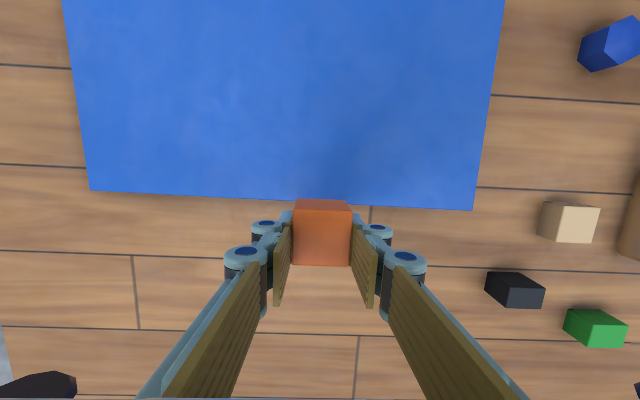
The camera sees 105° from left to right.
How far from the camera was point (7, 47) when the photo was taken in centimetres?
29.6

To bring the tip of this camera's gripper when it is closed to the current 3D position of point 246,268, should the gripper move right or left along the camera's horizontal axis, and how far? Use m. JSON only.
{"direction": "left", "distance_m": 0.032}

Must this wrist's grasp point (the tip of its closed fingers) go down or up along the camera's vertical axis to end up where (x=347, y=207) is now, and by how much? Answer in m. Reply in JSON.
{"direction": "up", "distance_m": 0.025}

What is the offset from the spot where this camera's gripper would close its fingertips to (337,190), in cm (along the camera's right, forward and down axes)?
(1.9, 8.2, -4.1)

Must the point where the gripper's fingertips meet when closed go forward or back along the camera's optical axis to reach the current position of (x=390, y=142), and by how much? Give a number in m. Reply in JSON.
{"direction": "forward", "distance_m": 0.066}

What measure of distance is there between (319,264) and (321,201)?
0.051m

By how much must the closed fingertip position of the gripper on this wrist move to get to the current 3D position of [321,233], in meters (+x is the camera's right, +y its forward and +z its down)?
(0.001, -0.020, -0.007)

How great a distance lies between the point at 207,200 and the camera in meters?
0.338

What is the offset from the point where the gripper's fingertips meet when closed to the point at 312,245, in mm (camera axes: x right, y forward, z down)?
(-6, -18, 2)

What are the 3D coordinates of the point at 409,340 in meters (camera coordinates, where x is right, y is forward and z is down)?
(0.036, 0.101, 0.057)

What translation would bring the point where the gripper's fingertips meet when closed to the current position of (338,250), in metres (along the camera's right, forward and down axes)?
(0.013, -0.017, 0.006)

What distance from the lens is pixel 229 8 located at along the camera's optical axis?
0.256 m

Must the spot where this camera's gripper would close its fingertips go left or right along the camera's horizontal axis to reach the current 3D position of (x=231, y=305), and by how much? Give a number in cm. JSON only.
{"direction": "left", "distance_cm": 3.0}

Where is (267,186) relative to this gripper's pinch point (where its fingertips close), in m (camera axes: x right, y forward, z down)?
(-0.061, 0.090, -0.046)

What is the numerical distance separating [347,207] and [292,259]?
56 mm

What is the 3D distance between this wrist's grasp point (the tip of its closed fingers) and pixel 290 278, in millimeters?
192

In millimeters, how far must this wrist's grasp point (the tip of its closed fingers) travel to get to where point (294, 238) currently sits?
27

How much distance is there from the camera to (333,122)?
0.266 m

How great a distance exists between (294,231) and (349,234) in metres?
0.039

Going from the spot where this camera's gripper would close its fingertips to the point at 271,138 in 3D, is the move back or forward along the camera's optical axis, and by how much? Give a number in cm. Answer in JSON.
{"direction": "forward", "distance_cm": 7.9}
